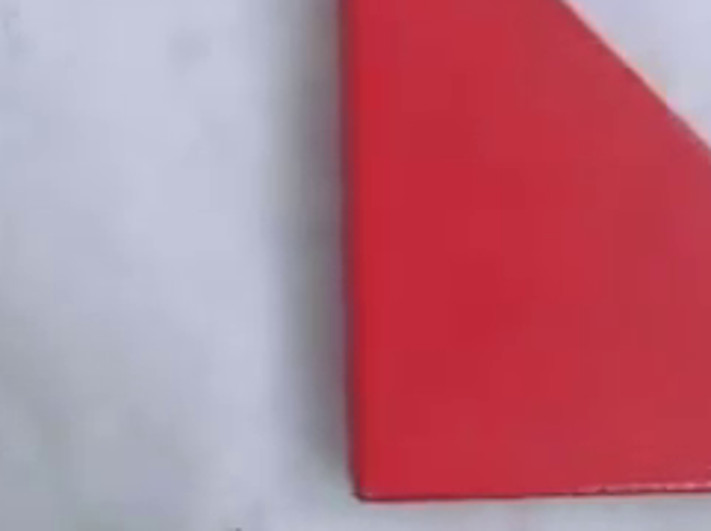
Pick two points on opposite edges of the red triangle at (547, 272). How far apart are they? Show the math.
Physical size ≈ 4.5 cm
Edge pixels: (355, 463), (691, 131)
Size in the image = sqrt((691 - 355)^2 + (463 - 131)^2) = 472 px
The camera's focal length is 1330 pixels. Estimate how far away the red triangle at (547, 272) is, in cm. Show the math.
Depth = focal length * physical size / size in the image = 1330 * 4.5 / 472 = 12.7 cm
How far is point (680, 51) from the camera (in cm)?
13.5
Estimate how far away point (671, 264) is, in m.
0.127
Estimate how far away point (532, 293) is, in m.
0.125
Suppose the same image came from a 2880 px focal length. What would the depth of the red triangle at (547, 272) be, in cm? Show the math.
Depth = focal length * physical size / size in the image = 2880 * 4.5 / 472 = 27.5 cm
